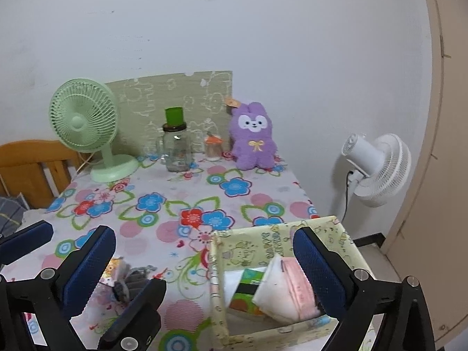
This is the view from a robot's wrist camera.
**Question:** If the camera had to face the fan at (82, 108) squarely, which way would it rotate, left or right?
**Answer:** Left.

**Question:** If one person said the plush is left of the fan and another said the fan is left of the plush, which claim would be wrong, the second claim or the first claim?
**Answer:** The first claim.

